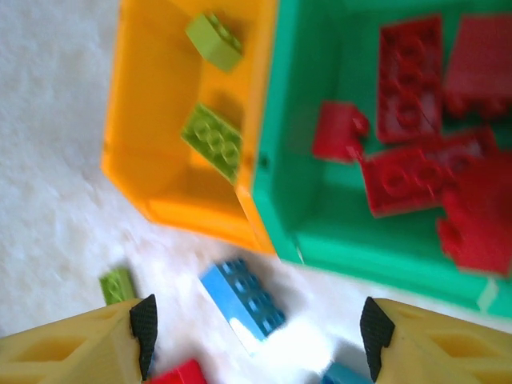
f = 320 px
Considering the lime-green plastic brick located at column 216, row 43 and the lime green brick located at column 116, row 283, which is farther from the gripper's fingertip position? The lime green brick.
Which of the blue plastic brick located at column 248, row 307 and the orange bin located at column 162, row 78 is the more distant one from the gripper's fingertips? The orange bin.
